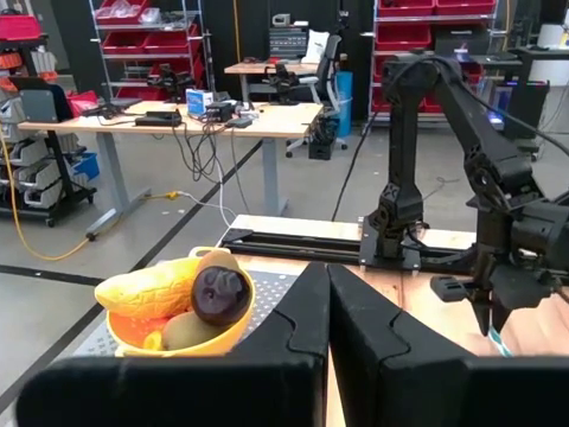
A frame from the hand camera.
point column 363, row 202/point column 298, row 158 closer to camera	Point column 363, row 202
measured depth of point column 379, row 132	15 ft
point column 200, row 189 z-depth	11 ft
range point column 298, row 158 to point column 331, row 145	5 ft
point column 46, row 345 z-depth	6 ft
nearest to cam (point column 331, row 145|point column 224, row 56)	Point column 331, row 145
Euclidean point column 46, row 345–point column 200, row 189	6 ft
